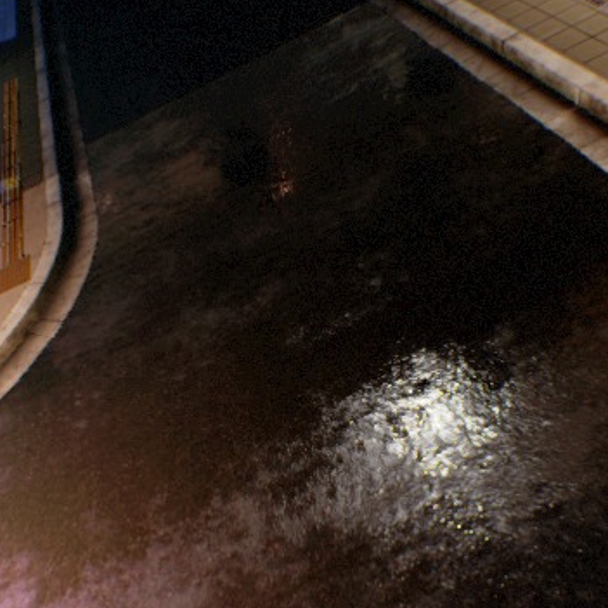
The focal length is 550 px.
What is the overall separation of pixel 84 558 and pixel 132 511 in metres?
0.52

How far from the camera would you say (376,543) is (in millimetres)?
3672

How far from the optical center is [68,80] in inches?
431

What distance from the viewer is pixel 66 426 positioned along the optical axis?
5192 mm

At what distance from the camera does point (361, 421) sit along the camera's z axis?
4347 mm

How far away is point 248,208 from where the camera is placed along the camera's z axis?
665 cm

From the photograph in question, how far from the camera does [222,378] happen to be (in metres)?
5.05

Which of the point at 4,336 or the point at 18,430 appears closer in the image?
the point at 18,430

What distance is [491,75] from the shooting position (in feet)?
22.7

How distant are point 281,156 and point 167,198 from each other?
1555 millimetres

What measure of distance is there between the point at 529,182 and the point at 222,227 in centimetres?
324

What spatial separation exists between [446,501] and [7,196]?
7530 millimetres

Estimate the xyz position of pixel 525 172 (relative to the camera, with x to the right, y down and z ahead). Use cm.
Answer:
(213, -122, 571)

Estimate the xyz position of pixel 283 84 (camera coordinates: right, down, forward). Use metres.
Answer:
(-0.33, -3.03, 8.34)

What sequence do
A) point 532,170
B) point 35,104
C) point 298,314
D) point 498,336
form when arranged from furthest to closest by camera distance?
point 35,104, point 532,170, point 298,314, point 498,336

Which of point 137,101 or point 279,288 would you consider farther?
point 137,101

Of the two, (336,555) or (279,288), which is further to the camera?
(279,288)

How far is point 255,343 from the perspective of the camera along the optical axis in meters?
5.22

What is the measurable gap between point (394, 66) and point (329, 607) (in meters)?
6.66

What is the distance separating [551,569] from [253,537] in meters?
2.01

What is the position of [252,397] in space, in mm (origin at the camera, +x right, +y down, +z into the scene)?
(-472, 846, 4807)

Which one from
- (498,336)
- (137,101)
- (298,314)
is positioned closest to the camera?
(498,336)

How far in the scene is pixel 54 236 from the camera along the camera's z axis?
7.11m
